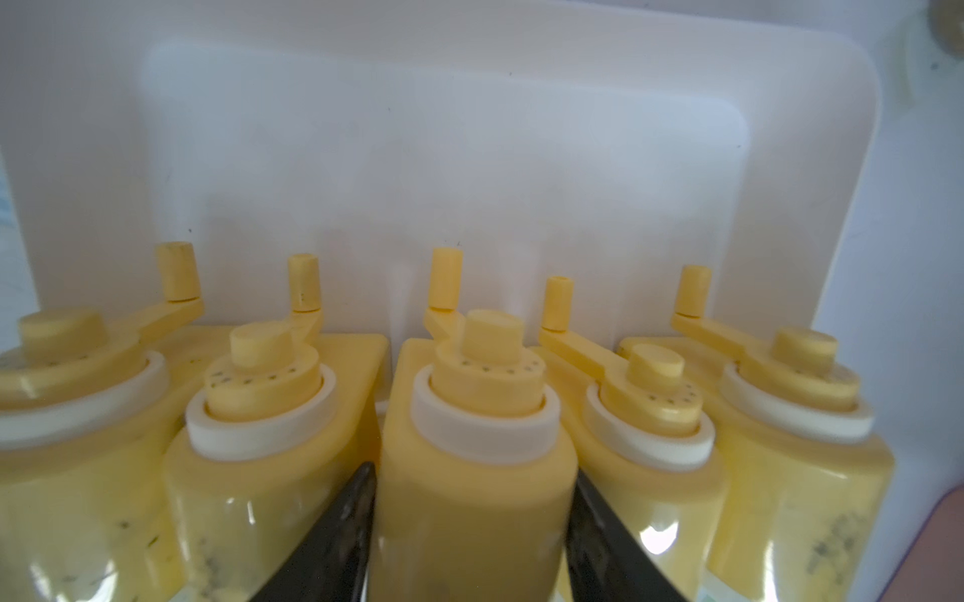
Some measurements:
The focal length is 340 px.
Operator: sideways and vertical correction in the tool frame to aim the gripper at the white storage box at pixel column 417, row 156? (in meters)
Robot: Left by 0.023 meters, up by 0.072 meters
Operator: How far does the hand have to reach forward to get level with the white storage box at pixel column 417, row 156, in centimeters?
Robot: Roughly 8.8 centimeters
